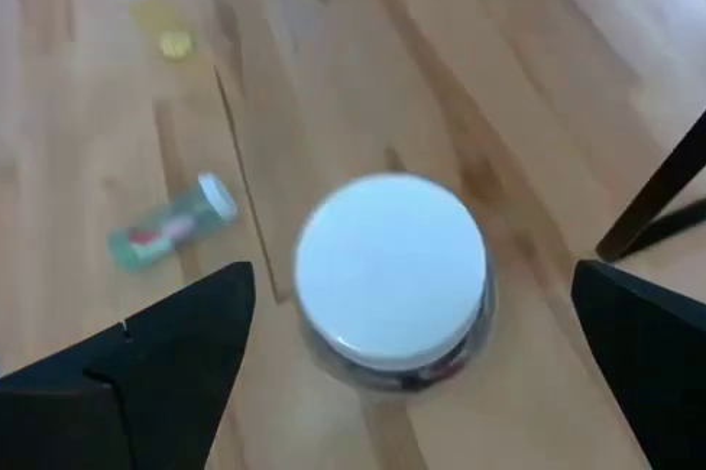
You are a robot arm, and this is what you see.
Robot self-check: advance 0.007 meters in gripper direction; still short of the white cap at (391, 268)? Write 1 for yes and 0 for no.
1
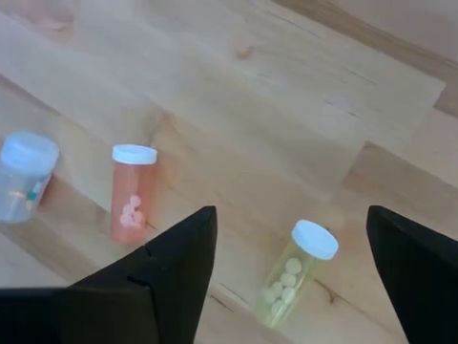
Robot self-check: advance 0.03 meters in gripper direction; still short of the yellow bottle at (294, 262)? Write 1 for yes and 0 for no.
1
